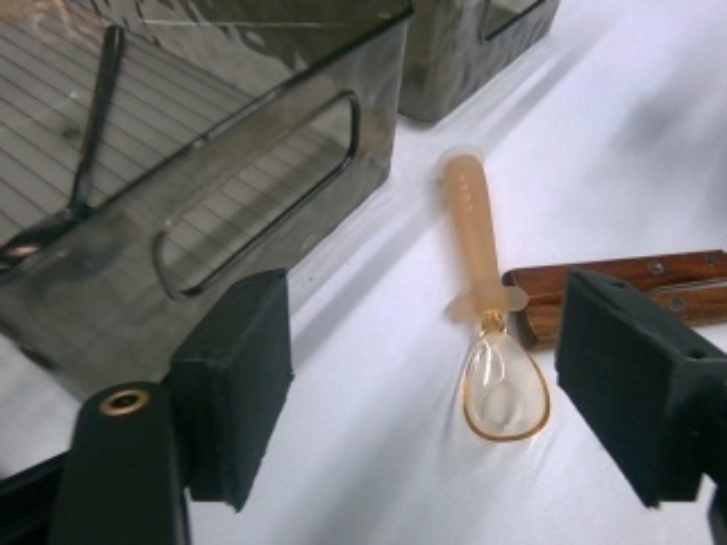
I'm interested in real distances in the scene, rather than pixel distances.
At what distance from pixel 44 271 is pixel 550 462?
0.485 feet

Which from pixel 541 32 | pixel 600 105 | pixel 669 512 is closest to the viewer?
pixel 669 512

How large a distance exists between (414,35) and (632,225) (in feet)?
0.421

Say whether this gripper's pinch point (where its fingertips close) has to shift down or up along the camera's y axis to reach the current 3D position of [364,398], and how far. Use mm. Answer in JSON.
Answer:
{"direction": "down", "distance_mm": 34}

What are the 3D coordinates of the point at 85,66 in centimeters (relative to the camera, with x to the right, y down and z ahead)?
(-14.5, -10.7, 26.1)

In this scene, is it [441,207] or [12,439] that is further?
[441,207]

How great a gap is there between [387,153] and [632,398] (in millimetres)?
155

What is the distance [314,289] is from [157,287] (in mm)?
67

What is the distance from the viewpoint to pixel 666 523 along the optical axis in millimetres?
145

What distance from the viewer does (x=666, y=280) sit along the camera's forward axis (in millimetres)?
188

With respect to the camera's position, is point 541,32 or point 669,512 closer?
point 669,512

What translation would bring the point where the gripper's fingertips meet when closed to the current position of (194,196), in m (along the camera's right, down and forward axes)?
(-0.056, -0.027, 0.012)

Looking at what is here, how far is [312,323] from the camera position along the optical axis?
0.179 m

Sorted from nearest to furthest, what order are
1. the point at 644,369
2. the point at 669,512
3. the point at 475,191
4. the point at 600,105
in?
the point at 644,369
the point at 669,512
the point at 475,191
the point at 600,105

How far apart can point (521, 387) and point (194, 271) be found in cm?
12.6

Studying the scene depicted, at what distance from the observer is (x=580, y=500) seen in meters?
0.148

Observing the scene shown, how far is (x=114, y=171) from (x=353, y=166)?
4.28 inches

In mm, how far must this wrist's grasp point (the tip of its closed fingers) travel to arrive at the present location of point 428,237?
96

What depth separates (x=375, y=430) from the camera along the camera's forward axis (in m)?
0.158

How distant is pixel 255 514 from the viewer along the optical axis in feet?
0.468

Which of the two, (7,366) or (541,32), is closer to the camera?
(7,366)

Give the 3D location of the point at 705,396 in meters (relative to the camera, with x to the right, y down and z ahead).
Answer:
(0.047, 0.017, 0.065)

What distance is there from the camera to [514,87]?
27.4 cm

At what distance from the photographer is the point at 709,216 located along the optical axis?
0.727ft

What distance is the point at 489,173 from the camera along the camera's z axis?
0.758 ft

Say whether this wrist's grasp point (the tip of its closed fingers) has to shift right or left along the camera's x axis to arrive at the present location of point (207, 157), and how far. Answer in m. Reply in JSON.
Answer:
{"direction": "left", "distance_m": 0.052}

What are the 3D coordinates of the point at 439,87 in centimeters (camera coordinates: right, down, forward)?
(3.6, -8.7, 23.0)
